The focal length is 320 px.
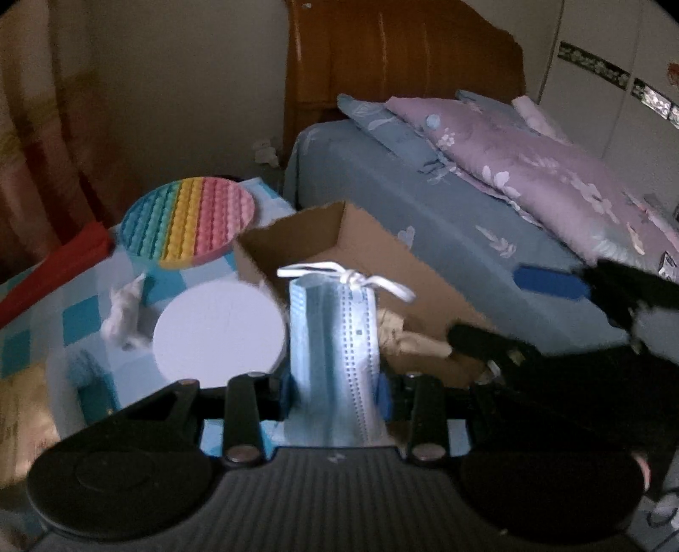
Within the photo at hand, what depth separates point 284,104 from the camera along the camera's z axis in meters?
1.021

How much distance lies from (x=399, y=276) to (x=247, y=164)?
3.565ft

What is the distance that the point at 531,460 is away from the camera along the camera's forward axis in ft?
0.165

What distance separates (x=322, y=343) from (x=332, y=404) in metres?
0.025

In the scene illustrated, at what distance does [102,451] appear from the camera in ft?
0.161

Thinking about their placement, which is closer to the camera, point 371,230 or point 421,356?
point 421,356

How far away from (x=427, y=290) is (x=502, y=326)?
1.355 feet

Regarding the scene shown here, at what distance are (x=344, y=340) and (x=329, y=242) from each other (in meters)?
0.258

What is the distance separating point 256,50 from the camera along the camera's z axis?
867mm

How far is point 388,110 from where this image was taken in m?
0.927

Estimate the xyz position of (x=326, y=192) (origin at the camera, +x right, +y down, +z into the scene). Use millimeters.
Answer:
(-32, -296, 991)

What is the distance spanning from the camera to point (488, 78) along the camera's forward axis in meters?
1.360

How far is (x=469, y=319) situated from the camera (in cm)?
26.1

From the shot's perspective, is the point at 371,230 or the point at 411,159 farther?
the point at 411,159

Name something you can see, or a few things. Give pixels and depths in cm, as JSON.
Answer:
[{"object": "white round disc", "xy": [219, 333], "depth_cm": 21.2}, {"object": "folded blue face mask", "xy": [335, 339], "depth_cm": 12.8}, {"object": "crumpled white tissue", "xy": [123, 314], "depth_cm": 25.0}, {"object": "rainbow pop-it disc", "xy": [189, 221], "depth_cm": 39.0}, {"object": "blue checked tabletop", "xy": [80, 322], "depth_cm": 27.3}, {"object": "open cardboard box", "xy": [368, 250], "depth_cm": 34.5}]

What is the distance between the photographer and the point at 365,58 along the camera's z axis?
95.0 cm

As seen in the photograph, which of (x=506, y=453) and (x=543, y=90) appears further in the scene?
(x=543, y=90)

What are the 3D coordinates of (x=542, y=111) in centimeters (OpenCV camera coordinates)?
(109.4, -91.9, 122.3)
